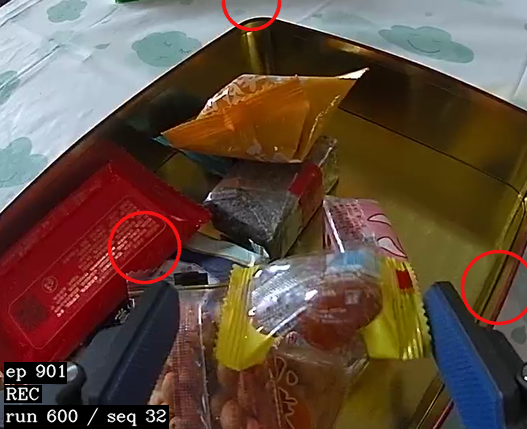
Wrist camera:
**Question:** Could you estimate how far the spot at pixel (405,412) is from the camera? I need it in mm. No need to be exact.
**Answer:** 145

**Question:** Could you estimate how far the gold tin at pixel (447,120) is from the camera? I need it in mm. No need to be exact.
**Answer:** 191

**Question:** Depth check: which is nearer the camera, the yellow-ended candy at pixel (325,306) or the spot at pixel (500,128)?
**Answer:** yellow-ended candy at pixel (325,306)

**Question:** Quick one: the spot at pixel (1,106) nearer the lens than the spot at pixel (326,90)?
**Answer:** no

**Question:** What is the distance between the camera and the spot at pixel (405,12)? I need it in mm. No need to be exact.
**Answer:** 302

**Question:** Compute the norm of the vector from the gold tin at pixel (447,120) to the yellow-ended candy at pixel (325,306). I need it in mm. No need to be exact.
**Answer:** 128

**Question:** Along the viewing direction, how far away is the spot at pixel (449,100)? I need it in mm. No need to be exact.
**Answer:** 182

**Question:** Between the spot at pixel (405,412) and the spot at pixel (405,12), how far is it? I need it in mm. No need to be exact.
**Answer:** 290

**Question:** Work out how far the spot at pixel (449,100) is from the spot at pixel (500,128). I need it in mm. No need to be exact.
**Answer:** 28

